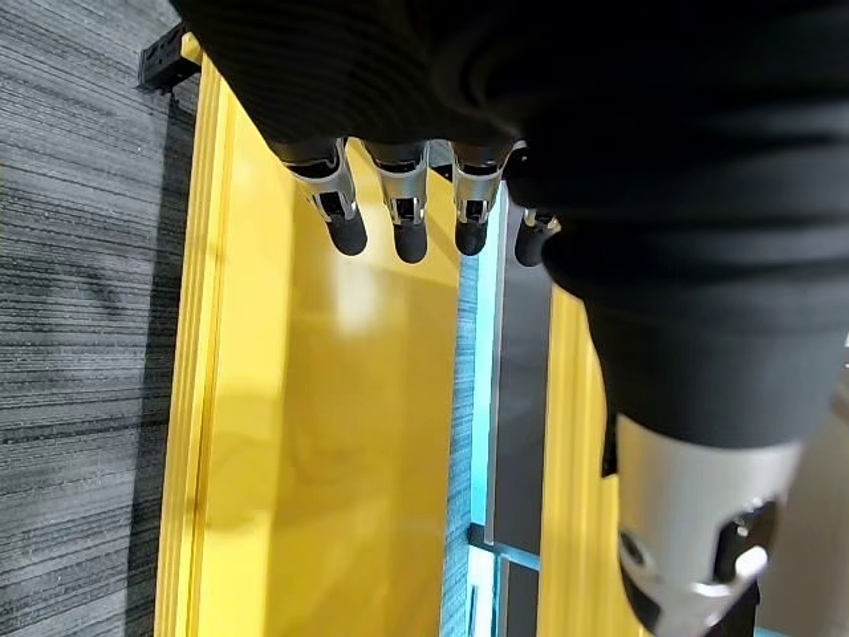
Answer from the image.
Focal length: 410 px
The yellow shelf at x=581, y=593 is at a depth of 19 centimeters.
